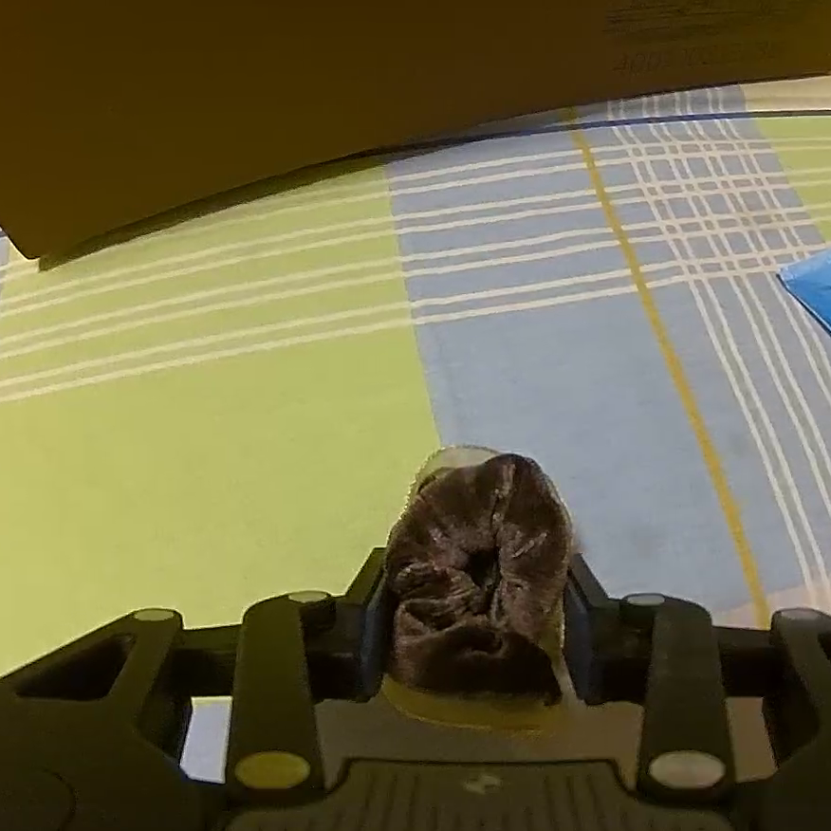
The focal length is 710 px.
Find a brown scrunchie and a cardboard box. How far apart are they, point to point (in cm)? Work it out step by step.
Brown scrunchie: at (476, 563), depth ~ 13.5 cm
Cardboard box: at (138, 7), depth ~ 14.8 cm
Difference in the image plane ~ 16.0 cm
Depth difference = 14.8 - 13.5 = 1.3 cm
Distance = sqrt(difference in the image plane**2 + depth difference**2) = sqrt(16.0**2 + 1.3**2) = 16.1 cm
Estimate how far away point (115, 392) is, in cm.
19.5
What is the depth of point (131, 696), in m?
0.07
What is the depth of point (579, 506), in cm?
18.3
